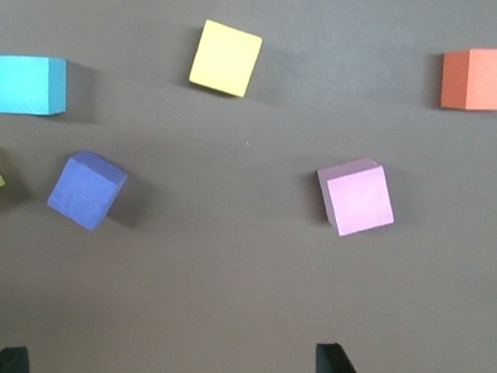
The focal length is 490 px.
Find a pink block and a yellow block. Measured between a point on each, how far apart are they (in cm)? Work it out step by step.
Pink block: at (352, 188), depth ~ 50.9 cm
Yellow block: at (227, 53), depth ~ 48.6 cm
Offset in the image plane ~ 18.9 cm
Depth offset = 50.9 - 48.6 = 2.3 cm
Total distance = sqrt(offset in the image plane**2 + depth offset**2) = sqrt(18.9**2 + 2.3**2) = 19.0 cm
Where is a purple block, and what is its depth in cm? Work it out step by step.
Position in the image: (87, 188)
Edge pixels: (69, 217), (103, 161)
Apparent size = sqrt((103 - 69)**2 + (217 - 161)**2) = 66 px
Actual size ~ 7.2 cm
Distance = focal length * actual size / apparent size = 490 * 7.2 / 66 = 53.5 cm
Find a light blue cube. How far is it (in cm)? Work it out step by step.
Position in the image: (29, 85)
Edge pixels: (28, 57), (28, 114)
Apparent size = 114 - 57 = 57 px
Actual size ~ 5.8 cm
Distance = focal length * actual size / apparent size = 490 * 5.8 / 57 = 49.9 cm
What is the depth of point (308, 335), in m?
0.600
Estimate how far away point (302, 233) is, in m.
0.577
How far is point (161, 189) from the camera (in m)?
0.575
